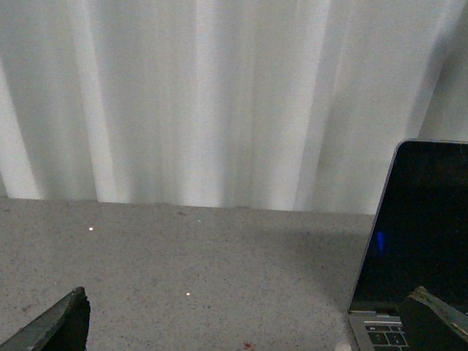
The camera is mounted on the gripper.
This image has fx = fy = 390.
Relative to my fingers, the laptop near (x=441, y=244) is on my right.
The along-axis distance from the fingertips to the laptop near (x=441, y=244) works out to 23.8 centimeters.
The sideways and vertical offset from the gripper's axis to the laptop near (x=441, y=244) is 22.0 centimeters to the right and 14.0 centimeters down.
